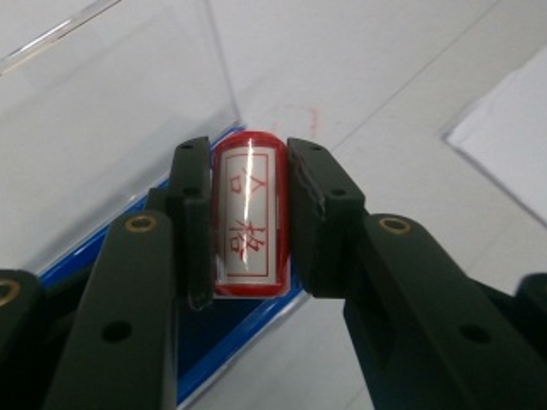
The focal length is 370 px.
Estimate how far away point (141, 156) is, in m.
0.204
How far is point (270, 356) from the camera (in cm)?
17.5
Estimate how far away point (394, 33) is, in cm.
23.0
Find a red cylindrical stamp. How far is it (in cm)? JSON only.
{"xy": [248, 158], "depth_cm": 10.6}
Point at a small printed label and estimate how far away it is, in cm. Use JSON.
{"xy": [248, 217], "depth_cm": 10.3}
